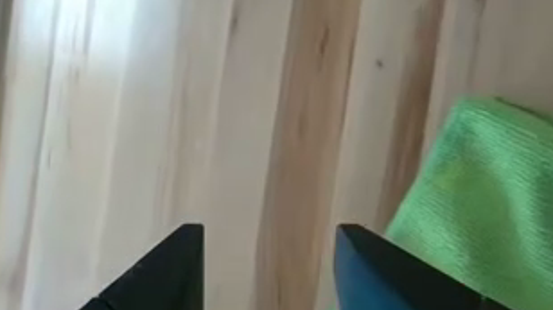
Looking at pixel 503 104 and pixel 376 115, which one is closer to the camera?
pixel 503 104

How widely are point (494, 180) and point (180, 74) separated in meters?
0.211

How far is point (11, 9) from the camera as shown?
500 mm

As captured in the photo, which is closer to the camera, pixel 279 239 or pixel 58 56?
pixel 279 239

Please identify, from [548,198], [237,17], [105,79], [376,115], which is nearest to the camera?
[548,198]

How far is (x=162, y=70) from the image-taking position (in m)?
0.390

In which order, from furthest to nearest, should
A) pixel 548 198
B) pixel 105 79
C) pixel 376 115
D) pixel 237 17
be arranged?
1. pixel 105 79
2. pixel 237 17
3. pixel 376 115
4. pixel 548 198

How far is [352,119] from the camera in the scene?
0.310 meters

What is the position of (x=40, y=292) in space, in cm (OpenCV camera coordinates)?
(-19.2, 11.2, 45.6)

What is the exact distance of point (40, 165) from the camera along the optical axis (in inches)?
18.29

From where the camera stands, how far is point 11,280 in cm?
48.0

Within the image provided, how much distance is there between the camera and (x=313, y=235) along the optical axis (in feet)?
1.048

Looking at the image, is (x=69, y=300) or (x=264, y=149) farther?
(x=69, y=300)

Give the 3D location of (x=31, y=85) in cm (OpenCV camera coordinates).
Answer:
(-20.9, -6.0, 47.7)

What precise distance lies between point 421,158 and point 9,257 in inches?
14.49

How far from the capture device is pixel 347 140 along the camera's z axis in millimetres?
311

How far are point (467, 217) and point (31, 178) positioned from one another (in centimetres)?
35.7

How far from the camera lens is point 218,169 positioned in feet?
1.178

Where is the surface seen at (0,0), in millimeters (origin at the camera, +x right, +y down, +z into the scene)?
(-253, -142, 510)

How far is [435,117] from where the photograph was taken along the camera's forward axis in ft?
0.940

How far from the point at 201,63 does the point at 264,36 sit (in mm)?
50

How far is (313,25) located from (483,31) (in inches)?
3.60

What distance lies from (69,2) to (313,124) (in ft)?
0.820
